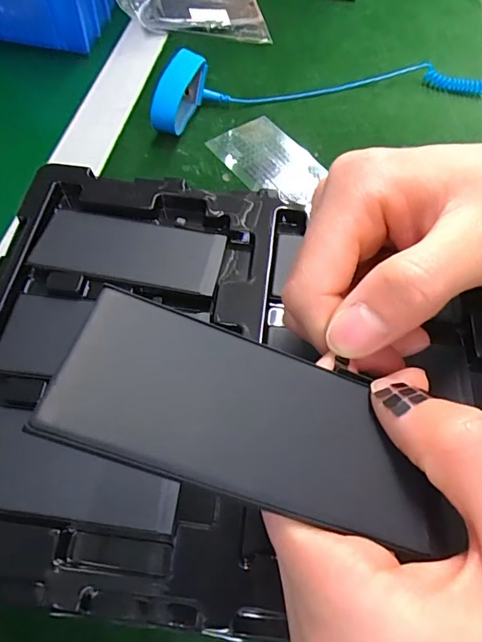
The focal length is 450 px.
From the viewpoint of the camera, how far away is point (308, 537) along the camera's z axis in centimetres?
9.9

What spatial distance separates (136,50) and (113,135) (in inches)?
3.77

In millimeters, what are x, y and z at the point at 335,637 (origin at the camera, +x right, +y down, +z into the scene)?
(19, 63, 90)

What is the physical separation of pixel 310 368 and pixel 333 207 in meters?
0.053

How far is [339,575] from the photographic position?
0.093 metres

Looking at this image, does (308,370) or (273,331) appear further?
(273,331)

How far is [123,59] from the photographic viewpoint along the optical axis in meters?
0.383

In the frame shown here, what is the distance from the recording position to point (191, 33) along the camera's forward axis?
0.398m

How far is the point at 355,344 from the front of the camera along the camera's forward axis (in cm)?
13.4

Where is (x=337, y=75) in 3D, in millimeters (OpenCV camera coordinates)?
(85, -217, 402)

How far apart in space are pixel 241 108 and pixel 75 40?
16.0cm

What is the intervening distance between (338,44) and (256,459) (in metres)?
0.441

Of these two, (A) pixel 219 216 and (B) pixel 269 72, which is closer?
(A) pixel 219 216

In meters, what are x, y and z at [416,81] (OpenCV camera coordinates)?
(0.156, -0.212, 0.403)

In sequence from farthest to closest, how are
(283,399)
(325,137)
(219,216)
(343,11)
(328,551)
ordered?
1. (343,11)
2. (325,137)
3. (219,216)
4. (283,399)
5. (328,551)

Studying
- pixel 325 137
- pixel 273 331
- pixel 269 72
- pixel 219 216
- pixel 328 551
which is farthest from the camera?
pixel 269 72

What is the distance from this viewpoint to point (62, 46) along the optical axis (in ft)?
1.319

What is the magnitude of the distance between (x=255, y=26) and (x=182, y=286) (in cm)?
31.4

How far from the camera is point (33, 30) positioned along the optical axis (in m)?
0.390

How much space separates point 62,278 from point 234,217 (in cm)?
9.8

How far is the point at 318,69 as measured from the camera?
15.94 inches

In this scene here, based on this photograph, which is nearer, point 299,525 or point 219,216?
point 299,525

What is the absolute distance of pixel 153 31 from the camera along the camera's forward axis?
39.7 centimetres
